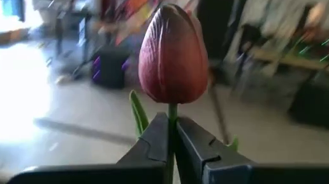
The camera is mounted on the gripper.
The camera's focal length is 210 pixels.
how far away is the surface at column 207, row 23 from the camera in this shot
5.01 m.
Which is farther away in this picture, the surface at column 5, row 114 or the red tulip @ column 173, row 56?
The surface at column 5, row 114.
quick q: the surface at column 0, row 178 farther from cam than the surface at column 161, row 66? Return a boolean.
True
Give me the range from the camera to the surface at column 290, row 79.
3.29 m.
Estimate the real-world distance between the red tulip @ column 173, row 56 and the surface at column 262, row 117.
3.30 m.
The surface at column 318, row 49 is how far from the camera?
3.36 m.
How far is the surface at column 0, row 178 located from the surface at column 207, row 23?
5.12 m.
